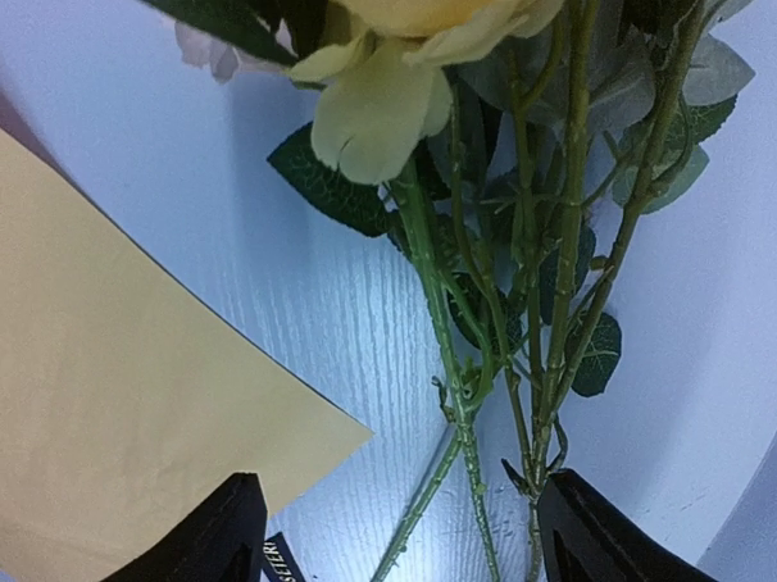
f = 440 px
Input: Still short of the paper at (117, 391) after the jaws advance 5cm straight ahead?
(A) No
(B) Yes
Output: (B)
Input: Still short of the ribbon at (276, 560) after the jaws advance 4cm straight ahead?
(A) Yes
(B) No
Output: (A)
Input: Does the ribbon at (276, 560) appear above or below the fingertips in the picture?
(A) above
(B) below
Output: (B)
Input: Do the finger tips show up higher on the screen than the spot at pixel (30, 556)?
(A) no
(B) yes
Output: (B)
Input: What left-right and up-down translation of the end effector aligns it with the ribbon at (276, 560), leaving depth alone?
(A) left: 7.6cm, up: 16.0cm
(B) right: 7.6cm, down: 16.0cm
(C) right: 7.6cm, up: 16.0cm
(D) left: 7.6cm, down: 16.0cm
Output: (D)
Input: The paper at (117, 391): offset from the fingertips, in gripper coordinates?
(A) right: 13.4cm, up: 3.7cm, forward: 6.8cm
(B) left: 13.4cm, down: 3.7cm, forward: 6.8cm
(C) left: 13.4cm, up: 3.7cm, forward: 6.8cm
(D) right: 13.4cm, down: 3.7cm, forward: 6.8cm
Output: (B)
